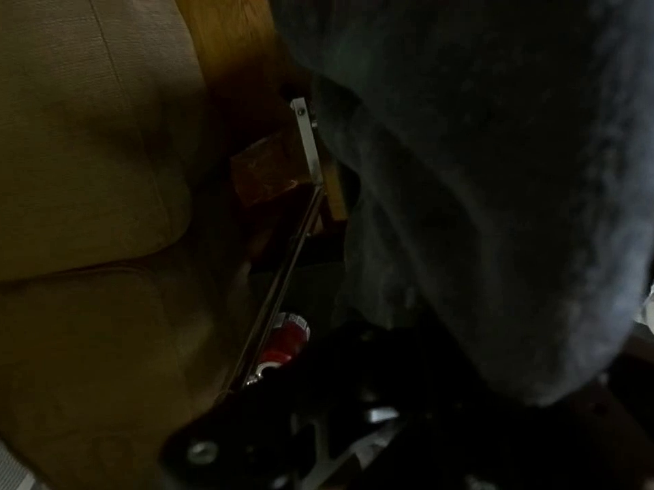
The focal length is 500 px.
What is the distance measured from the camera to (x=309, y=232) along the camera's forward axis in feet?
2.709

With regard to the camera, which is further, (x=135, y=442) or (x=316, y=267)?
(x=135, y=442)

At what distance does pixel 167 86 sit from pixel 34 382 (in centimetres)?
54.0

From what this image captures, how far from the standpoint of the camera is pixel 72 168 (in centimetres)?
68.5

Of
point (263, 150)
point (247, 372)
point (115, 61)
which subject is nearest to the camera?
point (247, 372)

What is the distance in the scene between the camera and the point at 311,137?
964 millimetres

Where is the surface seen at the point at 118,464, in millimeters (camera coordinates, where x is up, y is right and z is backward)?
(-401, -379, -934)

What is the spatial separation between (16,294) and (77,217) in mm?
182

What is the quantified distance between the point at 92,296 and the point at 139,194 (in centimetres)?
18.1

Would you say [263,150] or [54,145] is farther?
[263,150]

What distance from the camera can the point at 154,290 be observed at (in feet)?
2.540

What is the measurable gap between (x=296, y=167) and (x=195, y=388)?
50.5 centimetres

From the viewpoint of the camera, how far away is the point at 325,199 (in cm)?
102.2

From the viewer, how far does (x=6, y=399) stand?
88.6 centimetres

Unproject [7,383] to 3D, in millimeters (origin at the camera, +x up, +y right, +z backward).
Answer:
(-233, -533, -869)

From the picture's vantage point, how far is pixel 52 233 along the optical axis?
72.7 cm

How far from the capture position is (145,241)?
75.0 cm

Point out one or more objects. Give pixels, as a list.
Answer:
- robe (494, 204)
